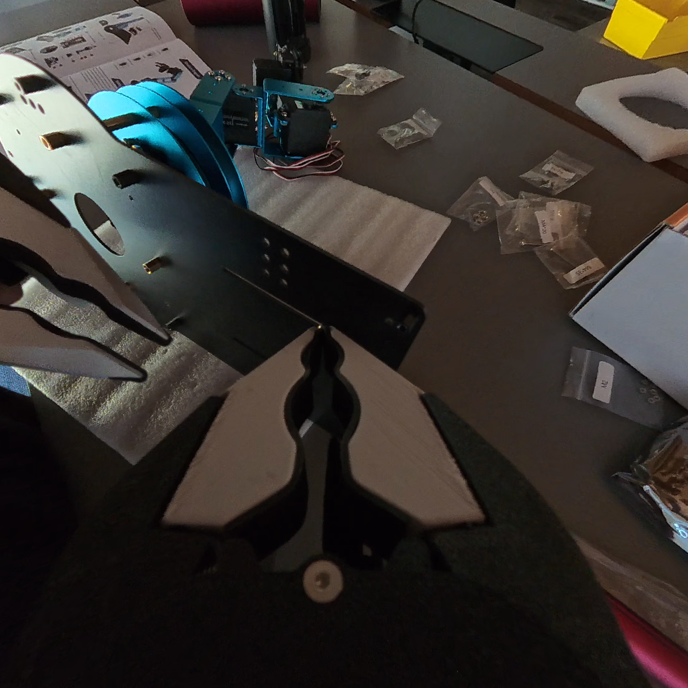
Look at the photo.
Input: Tell me if the spot at pixel <560, 100> is nearer to the camera than 25 cm.
Output: No.
Input: Is the spot at pixel <298, 638> nearer the camera than the spot at pixel <397, 296> is?
Output: Yes.
Input: Need depth of the spot at pixel <478, 411> from the camera.
Output: 23.3 cm.
